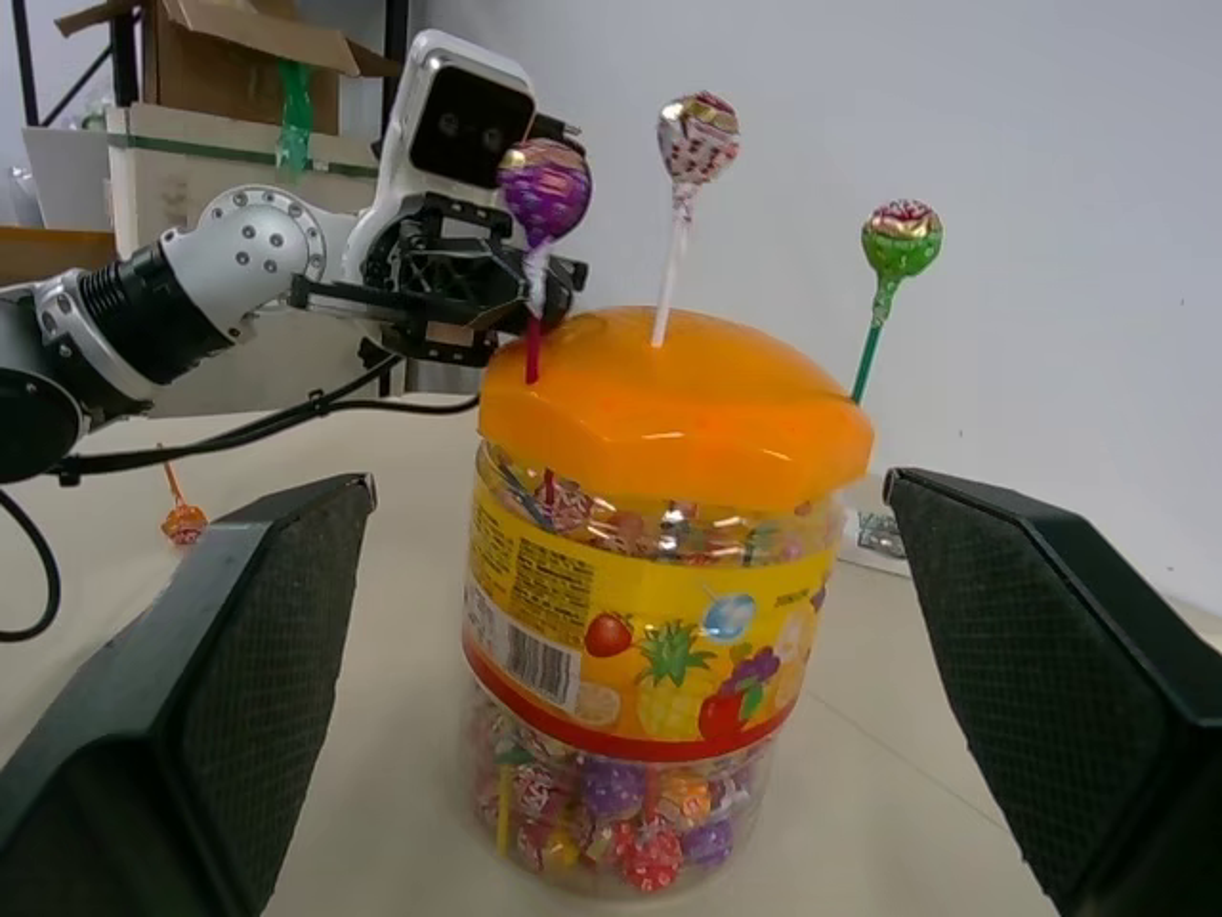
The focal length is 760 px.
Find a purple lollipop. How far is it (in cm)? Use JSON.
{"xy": [613, 788], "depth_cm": 27.1}
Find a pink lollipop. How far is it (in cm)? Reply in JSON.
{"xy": [545, 180], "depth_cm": 22.5}
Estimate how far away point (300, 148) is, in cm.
107.3
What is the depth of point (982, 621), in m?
0.079
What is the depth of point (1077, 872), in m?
0.065
